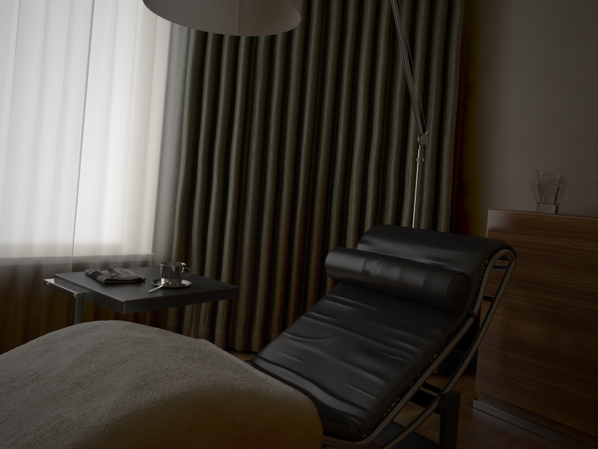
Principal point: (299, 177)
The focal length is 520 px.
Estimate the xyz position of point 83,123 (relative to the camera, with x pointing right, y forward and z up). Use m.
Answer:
(-1.09, 2.61, 0.28)

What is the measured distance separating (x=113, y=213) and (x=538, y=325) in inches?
83.3

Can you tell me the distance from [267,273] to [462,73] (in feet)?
5.22

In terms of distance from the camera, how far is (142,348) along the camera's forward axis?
1240 millimetres

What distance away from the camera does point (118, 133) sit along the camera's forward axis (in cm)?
276

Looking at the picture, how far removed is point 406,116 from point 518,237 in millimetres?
948

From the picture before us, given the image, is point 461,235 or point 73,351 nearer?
point 73,351

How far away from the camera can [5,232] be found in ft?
7.87

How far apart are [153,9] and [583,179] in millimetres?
2059

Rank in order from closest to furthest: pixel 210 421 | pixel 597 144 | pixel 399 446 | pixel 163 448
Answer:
pixel 163 448
pixel 210 421
pixel 399 446
pixel 597 144

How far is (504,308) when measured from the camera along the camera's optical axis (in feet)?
7.33

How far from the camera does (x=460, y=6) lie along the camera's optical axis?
9.10 ft

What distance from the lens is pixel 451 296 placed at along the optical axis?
5.23 ft

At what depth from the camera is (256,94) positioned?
284cm

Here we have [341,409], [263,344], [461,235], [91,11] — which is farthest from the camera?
[263,344]

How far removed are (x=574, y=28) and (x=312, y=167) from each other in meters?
1.49

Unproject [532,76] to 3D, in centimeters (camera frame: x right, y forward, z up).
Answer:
(121, 267, 52)

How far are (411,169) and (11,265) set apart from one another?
6.70ft

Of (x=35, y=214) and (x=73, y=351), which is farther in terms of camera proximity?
(x=35, y=214)

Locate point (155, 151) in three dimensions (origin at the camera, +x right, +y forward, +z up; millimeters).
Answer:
(-807, 2904, 148)

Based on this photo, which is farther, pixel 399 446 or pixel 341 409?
pixel 399 446

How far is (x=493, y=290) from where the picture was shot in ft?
7.48

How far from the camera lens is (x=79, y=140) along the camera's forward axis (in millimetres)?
2595
